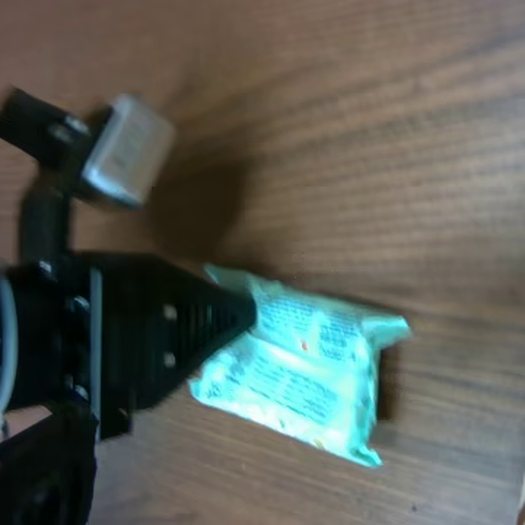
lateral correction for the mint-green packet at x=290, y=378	left
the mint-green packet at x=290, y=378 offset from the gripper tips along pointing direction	13.0 cm
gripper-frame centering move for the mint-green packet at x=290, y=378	left 2.4 cm, down 8.9 cm
